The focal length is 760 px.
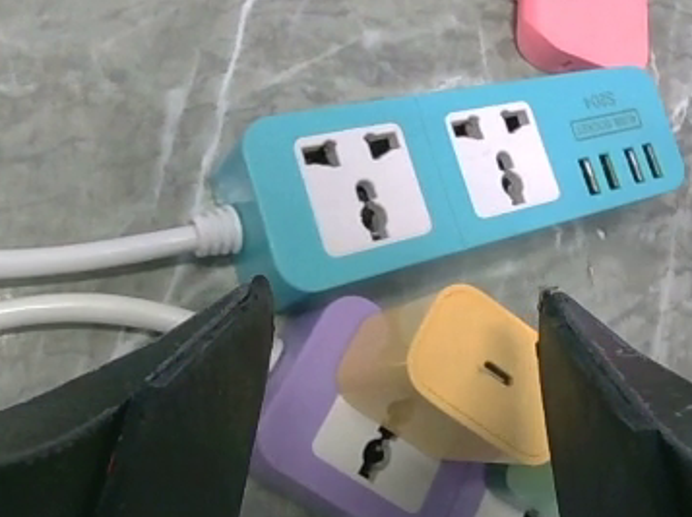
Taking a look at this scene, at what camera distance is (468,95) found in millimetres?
229

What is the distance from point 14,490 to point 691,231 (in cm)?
28.8

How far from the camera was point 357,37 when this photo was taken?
255mm

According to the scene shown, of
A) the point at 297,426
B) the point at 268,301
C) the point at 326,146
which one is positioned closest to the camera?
the point at 268,301

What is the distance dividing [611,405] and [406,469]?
0.115 metres

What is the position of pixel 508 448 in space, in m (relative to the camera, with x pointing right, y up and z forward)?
(0.035, -0.041, 0.162)

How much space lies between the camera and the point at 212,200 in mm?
224

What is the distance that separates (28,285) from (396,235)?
0.312 ft

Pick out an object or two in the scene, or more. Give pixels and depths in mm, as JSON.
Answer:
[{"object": "purple power strip", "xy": [388, 471], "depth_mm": 195}, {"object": "yellow charger", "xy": [479, 372], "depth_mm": 163}, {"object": "teal power strip", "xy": [456, 171], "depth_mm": 222}]

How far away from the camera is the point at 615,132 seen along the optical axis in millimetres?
250

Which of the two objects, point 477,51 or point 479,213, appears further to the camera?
point 477,51

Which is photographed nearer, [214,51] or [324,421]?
[324,421]

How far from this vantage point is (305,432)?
0.189 meters

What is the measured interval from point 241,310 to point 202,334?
14mm

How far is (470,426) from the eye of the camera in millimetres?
160

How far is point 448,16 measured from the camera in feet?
0.891

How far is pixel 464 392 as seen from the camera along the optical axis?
6.32 inches

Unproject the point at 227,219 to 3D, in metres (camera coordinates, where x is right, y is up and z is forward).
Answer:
(-0.031, 0.011, 0.207)
